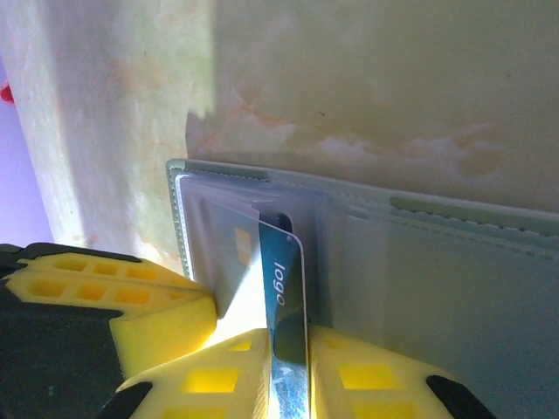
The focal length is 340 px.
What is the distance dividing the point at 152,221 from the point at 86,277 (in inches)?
3.03

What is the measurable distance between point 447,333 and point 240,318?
0.070 meters

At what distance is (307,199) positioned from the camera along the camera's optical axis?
88mm

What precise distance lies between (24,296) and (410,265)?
0.339 ft

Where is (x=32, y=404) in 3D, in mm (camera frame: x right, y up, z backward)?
(-67, -52, -91)

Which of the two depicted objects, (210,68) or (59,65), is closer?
(210,68)

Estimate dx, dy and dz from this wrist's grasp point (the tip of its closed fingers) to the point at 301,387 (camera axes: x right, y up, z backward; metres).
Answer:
(0.004, -0.014, -0.003)

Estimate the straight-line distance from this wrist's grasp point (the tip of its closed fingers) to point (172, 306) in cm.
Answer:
4.1

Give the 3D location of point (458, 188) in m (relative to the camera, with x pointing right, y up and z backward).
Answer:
(0.034, 0.004, -0.066)

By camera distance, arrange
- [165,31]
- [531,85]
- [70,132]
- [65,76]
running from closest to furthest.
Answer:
[531,85] < [165,31] < [65,76] < [70,132]

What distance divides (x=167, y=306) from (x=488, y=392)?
0.089 meters

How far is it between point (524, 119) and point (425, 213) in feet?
0.080

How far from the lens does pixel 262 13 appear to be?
0.092 metres

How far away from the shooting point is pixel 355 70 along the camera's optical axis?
76 millimetres

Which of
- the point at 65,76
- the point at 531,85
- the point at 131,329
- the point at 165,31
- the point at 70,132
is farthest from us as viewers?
the point at 70,132

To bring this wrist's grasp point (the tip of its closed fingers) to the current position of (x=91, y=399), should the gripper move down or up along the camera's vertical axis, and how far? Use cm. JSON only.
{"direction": "down", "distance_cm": 1.7}

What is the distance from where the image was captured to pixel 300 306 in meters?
0.085

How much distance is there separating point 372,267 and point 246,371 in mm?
36

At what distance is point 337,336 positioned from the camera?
82mm

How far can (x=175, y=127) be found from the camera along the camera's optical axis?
0.143m

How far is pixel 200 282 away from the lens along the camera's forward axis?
0.457ft

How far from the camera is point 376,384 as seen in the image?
7.1cm

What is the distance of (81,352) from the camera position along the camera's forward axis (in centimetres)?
9.2

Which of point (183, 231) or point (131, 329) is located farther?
point (183, 231)

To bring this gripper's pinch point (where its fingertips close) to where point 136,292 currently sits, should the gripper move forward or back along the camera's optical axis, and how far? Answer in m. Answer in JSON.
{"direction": "forward", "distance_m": 0.020}

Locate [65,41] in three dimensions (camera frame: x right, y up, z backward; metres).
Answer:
(-0.144, 0.112, -0.223)
